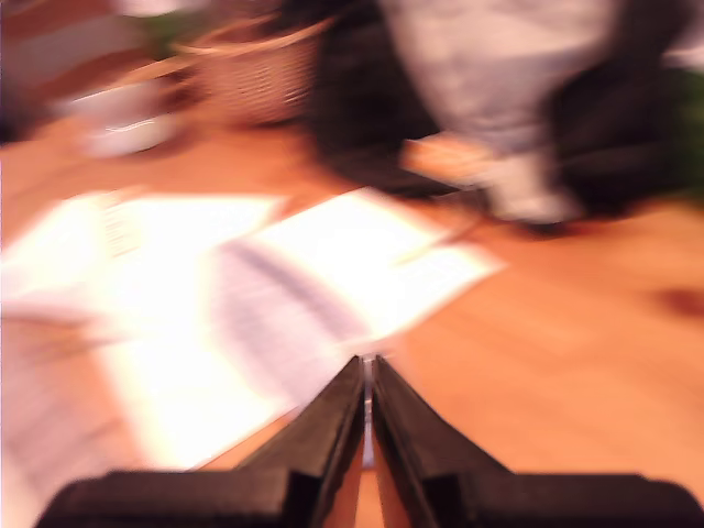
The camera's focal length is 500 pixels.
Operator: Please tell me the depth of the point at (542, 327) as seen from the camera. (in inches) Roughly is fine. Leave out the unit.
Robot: 15
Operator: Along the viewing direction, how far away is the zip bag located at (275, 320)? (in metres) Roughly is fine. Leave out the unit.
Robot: 0.42
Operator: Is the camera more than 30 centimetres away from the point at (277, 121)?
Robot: Yes
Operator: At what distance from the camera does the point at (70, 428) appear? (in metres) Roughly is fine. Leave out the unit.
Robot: 0.37
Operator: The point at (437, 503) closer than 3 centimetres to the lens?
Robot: No
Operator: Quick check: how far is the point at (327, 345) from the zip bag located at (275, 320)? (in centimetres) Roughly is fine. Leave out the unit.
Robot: 6
